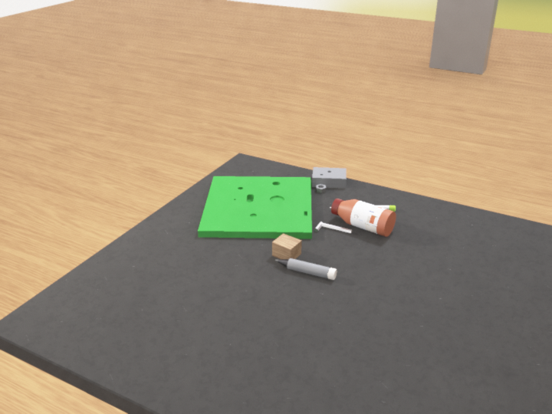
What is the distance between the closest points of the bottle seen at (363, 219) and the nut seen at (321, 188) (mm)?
85
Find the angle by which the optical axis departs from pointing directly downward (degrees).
60
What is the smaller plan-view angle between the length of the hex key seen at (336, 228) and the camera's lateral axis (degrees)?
26
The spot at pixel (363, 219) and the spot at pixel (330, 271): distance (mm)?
153
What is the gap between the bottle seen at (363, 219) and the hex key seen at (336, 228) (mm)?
12
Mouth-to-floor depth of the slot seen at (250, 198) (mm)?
11
